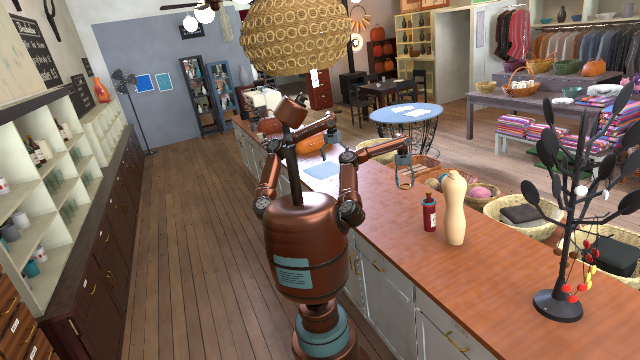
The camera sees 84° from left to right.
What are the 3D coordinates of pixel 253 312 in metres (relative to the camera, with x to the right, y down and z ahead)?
(-0.547, 1.091, 2.914)

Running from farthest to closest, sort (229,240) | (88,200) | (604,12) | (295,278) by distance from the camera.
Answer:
1. (604,12)
2. (229,240)
3. (88,200)
4. (295,278)

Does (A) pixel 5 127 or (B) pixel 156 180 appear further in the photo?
(B) pixel 156 180

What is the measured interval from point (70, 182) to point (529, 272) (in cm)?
358.3

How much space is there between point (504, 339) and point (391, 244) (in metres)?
0.74

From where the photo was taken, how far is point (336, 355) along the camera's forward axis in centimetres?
186.4

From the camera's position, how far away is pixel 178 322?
2942 mm

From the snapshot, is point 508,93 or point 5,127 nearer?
point 5,127

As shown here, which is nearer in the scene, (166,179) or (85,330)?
(85,330)

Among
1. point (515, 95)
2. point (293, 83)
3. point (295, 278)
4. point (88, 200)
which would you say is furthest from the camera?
point (293, 83)

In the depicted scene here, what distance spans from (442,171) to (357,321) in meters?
1.39

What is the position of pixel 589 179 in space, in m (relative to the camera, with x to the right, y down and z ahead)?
(3.072, -0.006, 4.035)

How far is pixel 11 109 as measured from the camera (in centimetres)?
233.7

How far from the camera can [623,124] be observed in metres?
3.72

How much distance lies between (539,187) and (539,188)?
0.03 meters

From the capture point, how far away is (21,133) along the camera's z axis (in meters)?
3.06

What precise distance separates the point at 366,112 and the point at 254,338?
583.2 cm

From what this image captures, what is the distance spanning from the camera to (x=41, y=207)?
2552 mm

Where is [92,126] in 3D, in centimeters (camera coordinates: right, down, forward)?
(-310.7, -73.1, 483.6)

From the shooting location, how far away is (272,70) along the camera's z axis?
2.07 m

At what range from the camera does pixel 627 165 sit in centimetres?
113.9

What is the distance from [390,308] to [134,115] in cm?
796.8

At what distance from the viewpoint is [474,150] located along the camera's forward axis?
5330 mm
